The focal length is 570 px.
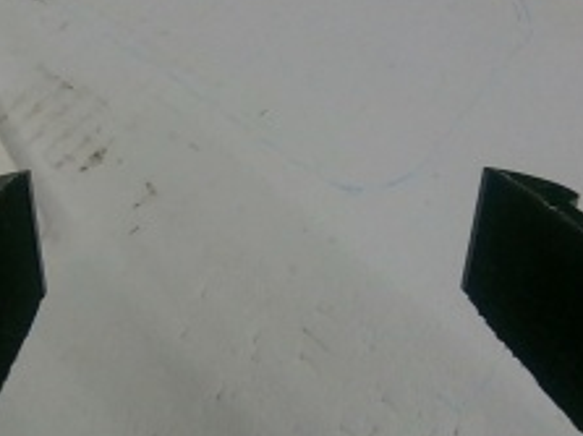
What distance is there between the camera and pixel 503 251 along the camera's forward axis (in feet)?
0.34

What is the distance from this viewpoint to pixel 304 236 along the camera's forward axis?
0.801 feet

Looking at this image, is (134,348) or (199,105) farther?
(199,105)

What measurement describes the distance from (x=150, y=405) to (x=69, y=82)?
17.1 cm

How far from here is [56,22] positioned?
0.30m

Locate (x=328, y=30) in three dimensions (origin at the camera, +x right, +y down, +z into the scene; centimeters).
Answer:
(1.8, -10.0, 31.1)

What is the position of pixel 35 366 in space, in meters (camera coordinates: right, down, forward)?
(-0.098, 0.057, 0.203)

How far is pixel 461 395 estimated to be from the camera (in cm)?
21.4

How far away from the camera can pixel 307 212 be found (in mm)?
250

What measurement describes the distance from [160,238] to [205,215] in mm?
22

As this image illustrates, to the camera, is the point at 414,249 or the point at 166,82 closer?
the point at 414,249

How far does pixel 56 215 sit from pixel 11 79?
89 mm

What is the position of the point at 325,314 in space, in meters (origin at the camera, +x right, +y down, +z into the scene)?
(0.013, 0.038, 0.226)

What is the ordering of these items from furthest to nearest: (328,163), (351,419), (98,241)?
(328,163) > (98,241) > (351,419)

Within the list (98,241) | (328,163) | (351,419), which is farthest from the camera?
(328,163)

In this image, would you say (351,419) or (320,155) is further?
(320,155)

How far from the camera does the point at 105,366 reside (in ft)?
0.68

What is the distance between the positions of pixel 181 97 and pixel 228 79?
0.03m

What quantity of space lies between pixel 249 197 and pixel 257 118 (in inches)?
1.80

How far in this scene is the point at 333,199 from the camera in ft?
0.84

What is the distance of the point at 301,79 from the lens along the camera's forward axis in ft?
0.95

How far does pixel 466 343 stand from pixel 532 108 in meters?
0.13

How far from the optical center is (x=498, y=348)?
22.6cm
